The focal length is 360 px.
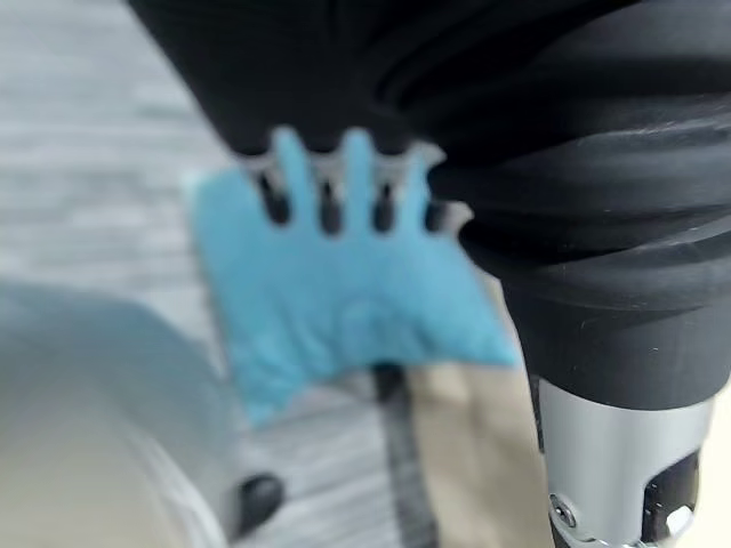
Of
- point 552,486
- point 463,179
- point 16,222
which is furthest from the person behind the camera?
point 16,222

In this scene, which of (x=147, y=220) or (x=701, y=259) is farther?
(x=147, y=220)

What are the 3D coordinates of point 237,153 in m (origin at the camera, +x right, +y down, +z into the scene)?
(-0.044, -0.045, 0.115)

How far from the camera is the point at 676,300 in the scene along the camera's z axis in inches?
2.53

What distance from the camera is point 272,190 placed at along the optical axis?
0.453ft

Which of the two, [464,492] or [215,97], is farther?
[464,492]

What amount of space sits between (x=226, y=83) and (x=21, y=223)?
2.208 feet

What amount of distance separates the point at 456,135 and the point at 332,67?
29 mm

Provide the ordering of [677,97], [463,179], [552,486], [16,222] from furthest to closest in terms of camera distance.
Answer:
[16,222] → [552,486] → [463,179] → [677,97]

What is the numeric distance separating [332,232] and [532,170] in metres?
0.119

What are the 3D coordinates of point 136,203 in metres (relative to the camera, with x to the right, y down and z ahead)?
(-0.396, -0.152, 0.600)

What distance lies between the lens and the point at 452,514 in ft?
1.874

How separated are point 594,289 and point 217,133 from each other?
10.4 cm

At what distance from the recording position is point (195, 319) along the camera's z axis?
557mm

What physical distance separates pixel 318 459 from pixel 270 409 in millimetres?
125

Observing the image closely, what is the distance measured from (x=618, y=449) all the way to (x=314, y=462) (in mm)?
598

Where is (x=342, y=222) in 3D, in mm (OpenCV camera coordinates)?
(-15, -34, 166)

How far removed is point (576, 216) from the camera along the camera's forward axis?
6.2 centimetres

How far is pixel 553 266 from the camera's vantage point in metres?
0.070

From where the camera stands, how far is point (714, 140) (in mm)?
55

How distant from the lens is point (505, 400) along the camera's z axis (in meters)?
0.475

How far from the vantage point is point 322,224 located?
0.547ft

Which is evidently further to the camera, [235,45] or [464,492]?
[464,492]
